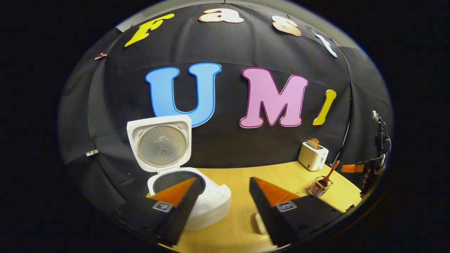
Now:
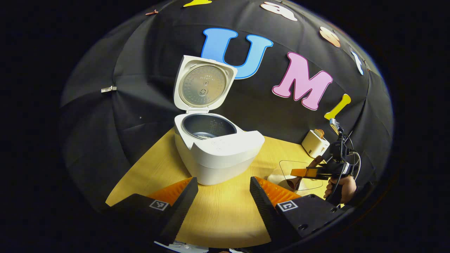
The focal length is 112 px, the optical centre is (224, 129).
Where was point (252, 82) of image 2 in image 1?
[214, 123]
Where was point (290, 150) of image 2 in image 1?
[285, 173]
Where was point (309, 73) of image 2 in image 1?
[277, 85]
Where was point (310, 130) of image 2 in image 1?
[303, 143]
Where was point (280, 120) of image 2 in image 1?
[263, 149]
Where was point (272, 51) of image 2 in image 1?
[224, 76]
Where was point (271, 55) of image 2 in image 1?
[224, 82]
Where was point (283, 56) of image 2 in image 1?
[239, 77]
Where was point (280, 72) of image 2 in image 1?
[241, 100]
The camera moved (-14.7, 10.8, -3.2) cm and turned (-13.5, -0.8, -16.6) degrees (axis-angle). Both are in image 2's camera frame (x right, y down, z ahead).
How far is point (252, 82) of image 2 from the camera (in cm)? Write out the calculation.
In image 1: (214, 123)
Lens distortion: too large to triangulate
Estimated depth ≈ 50.2 cm
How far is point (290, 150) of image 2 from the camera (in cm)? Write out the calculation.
In image 1: (285, 173)
Lens distortion: too large to triangulate
Estimated depth ≈ 66.3 cm
